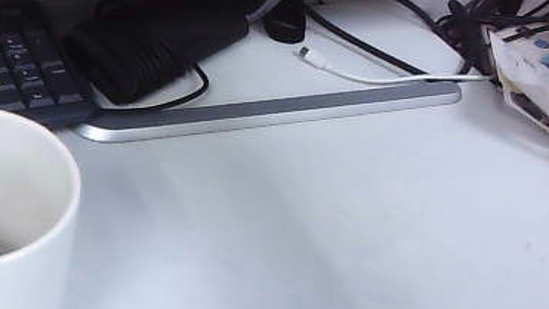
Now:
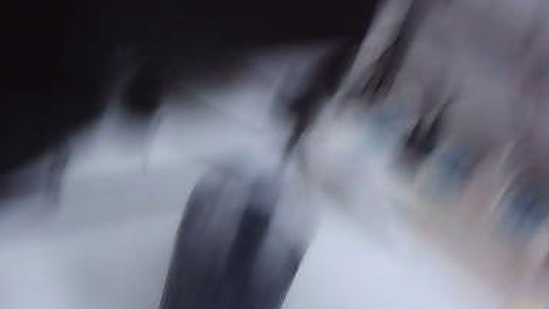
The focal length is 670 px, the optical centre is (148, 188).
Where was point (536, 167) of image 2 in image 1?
out of view
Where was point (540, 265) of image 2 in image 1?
out of view
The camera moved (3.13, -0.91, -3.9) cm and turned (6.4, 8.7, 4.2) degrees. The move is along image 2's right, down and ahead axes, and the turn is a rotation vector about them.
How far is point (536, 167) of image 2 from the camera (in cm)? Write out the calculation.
Match in image 1: out of view, so can't triangulate
Depth by eye ~ 72.8 cm
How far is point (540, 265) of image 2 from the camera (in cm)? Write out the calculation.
Match in image 1: out of view, so can't triangulate
Depth by eye ~ 67.3 cm
